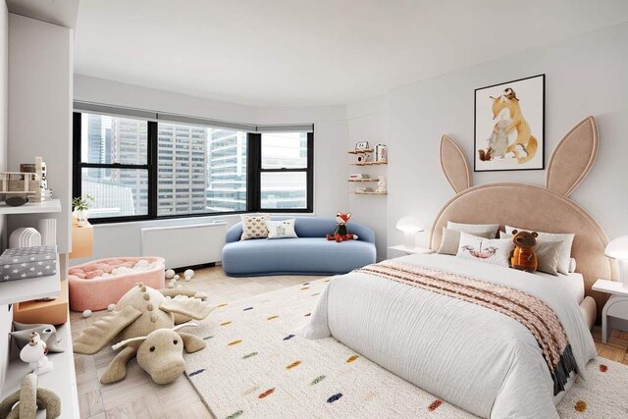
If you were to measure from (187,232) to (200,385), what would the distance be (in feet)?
9.77

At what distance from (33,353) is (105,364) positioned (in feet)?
2.63

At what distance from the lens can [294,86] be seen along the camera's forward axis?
4.62m

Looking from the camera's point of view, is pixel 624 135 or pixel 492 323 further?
pixel 624 135

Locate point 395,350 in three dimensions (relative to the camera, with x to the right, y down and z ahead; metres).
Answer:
(0.51, 0.89, 2.16)

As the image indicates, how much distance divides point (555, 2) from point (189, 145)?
15.0 feet

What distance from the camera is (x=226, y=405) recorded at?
1.92 metres

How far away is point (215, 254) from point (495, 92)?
4103 mm

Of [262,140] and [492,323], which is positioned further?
[262,140]

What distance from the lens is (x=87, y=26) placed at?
2.93 metres

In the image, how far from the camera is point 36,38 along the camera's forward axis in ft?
7.36

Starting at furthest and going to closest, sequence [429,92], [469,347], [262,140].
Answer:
[262,140]
[429,92]
[469,347]

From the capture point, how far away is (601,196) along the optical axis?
9.86ft

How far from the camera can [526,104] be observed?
136 inches

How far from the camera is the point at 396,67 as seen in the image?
153 inches

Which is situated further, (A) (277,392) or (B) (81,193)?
(B) (81,193)

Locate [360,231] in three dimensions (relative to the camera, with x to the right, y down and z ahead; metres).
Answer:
(0.69, 0.32, 5.07)

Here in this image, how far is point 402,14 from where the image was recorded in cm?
269

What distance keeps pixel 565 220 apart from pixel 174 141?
488cm

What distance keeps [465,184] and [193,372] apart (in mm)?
3288

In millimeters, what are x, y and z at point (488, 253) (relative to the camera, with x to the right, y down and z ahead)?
(1602, 406, 3166)

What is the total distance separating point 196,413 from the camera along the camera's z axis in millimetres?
1871

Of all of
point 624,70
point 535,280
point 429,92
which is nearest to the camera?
point 535,280
